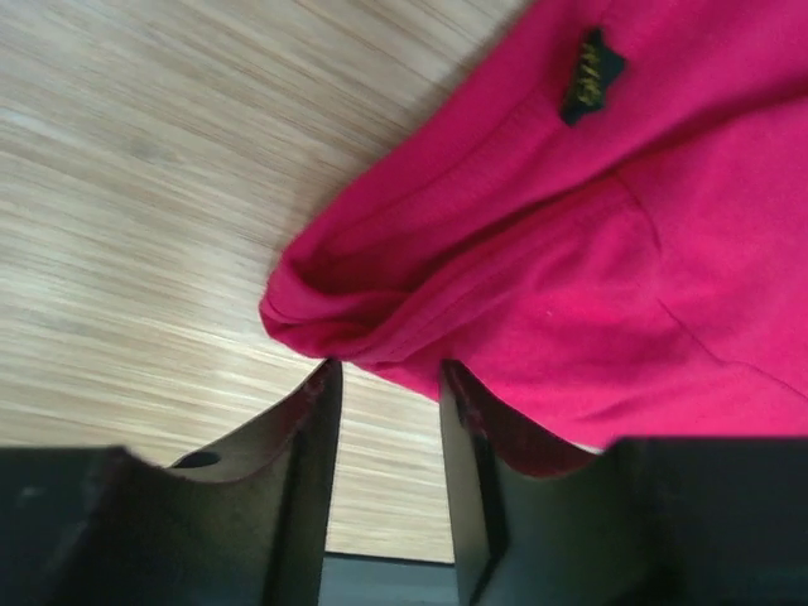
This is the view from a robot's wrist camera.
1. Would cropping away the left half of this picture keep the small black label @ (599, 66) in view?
yes
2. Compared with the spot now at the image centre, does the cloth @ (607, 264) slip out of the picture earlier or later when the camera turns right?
later
